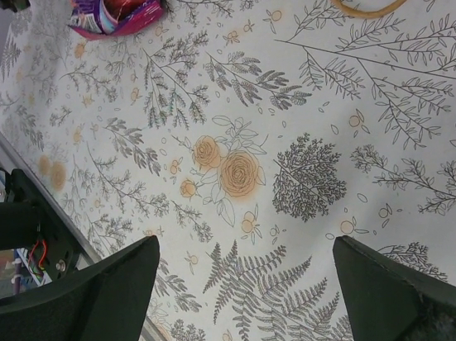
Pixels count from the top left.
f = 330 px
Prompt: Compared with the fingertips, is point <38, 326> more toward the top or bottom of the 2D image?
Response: bottom

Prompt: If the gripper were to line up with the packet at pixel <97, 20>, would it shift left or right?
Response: left

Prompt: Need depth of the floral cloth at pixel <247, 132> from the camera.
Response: 26.5 cm

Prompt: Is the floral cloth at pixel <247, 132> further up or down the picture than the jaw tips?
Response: up

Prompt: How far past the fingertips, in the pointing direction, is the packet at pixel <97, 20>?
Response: 26.5 cm

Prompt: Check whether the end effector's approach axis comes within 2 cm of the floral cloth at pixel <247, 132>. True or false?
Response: false

